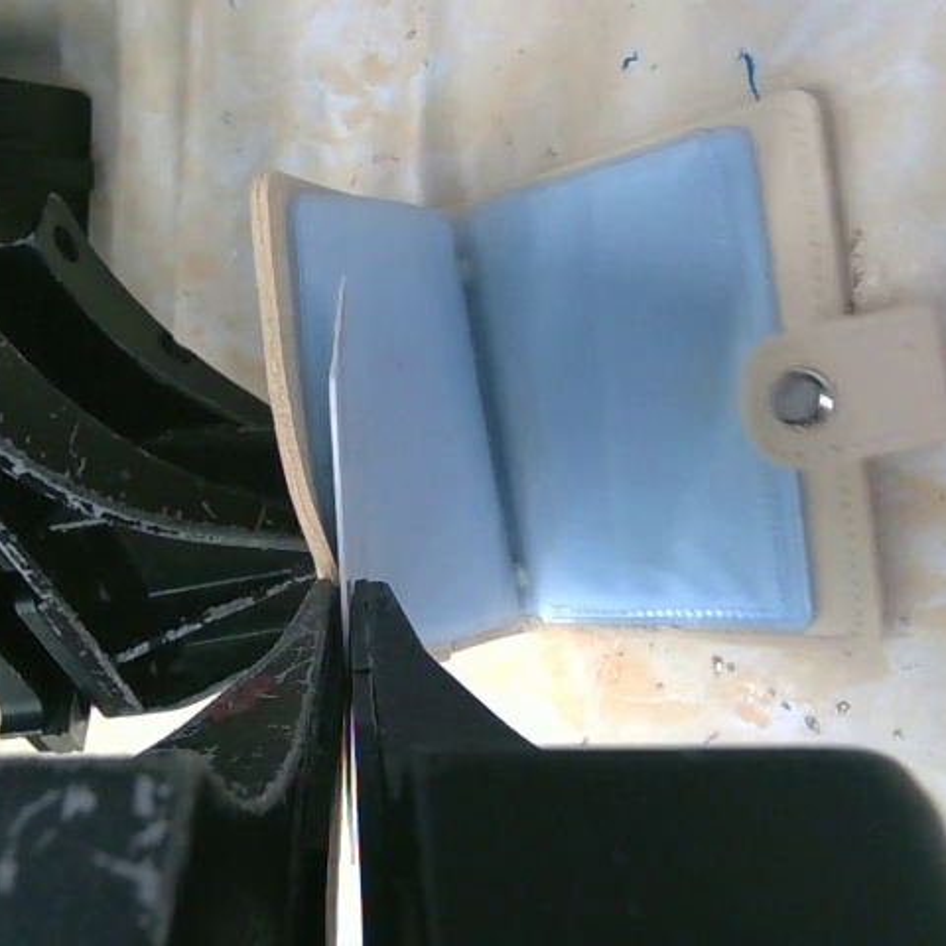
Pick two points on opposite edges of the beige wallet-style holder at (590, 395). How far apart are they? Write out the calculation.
Physical size ≈ 11.7 cm
Edges: (282, 449), (939, 347)
Apparent size = √((939 - 282)² + (449 - 347)²) = 665 px
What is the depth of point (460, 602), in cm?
17.6
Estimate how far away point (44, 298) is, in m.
0.17
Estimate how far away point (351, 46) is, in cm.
21.3
